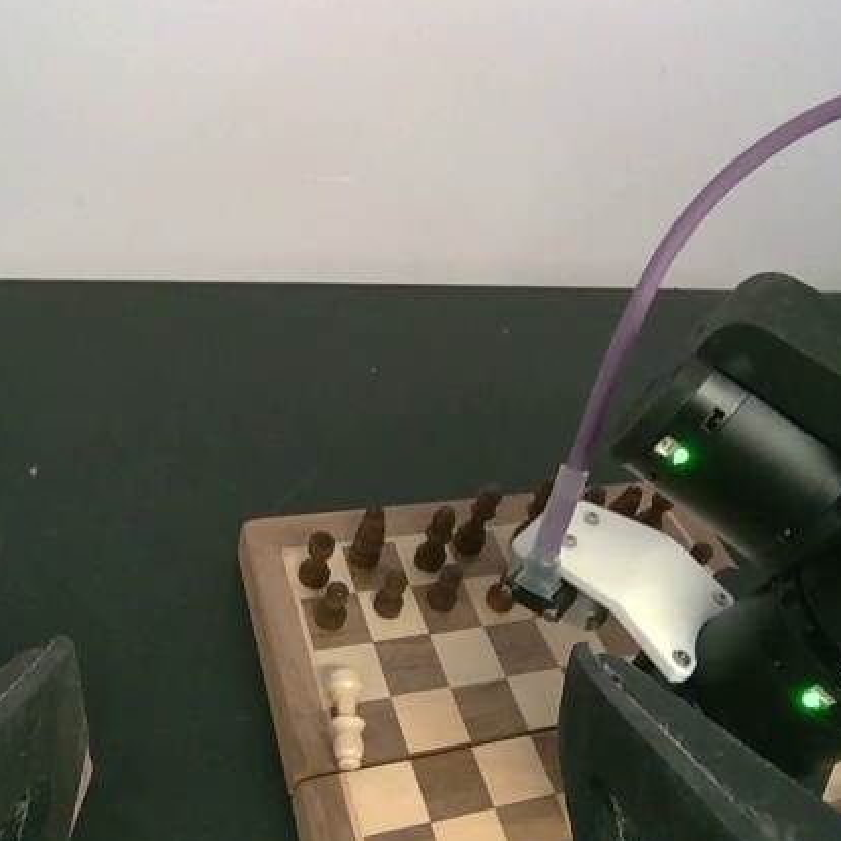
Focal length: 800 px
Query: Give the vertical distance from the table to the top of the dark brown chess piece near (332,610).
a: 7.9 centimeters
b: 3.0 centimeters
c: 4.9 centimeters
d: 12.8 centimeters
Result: c
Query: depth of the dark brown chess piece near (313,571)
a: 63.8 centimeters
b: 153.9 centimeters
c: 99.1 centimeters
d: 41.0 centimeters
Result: d
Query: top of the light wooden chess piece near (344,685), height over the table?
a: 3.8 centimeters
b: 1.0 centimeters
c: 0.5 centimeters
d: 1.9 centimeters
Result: a
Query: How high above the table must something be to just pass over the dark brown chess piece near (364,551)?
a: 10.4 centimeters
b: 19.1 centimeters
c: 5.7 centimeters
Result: c
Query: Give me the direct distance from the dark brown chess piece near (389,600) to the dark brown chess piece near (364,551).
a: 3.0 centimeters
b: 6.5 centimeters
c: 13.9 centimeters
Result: a
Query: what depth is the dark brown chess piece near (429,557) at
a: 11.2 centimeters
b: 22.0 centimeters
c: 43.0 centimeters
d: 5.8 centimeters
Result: c
